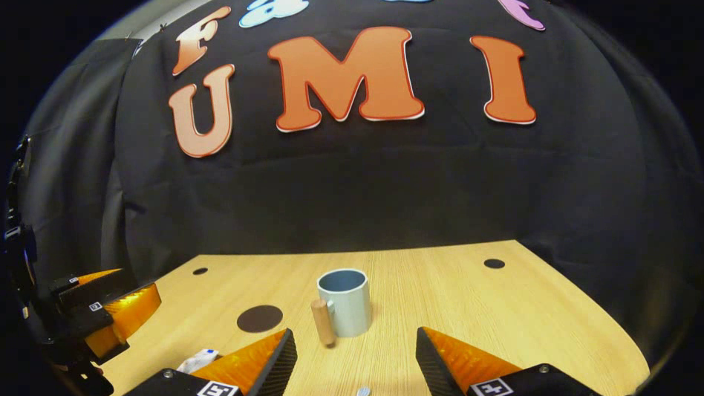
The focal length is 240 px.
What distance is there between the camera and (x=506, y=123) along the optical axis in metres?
0.48

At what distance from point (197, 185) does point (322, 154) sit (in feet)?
1.34

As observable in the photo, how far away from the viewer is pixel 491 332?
0.26m

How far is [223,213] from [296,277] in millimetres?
349

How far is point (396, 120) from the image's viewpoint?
1.719 feet

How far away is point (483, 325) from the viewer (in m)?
0.28

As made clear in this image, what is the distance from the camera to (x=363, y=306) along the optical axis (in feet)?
1.01

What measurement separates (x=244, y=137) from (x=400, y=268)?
1.828ft

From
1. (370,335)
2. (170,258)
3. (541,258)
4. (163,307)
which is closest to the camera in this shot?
(370,335)

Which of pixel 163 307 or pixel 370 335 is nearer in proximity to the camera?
pixel 370 335

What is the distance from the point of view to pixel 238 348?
277mm

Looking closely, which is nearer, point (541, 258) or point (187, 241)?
point (541, 258)

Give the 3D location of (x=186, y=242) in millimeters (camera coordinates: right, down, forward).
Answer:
(-550, 145, 638)

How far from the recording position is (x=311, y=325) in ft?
1.13

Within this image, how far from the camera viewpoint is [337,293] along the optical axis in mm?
292

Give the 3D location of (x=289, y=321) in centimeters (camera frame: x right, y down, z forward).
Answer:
(-11.4, 24.5, 35.9)

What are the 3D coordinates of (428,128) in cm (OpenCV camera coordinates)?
(17.8, -18.9, 51.9)

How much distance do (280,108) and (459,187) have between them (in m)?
0.50

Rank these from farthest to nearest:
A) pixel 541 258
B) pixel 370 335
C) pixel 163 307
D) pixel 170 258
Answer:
pixel 170 258, pixel 541 258, pixel 163 307, pixel 370 335

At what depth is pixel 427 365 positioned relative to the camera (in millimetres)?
95

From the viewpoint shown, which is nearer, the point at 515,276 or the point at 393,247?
the point at 515,276

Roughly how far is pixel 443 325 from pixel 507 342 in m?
0.11

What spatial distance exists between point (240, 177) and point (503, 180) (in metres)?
0.71
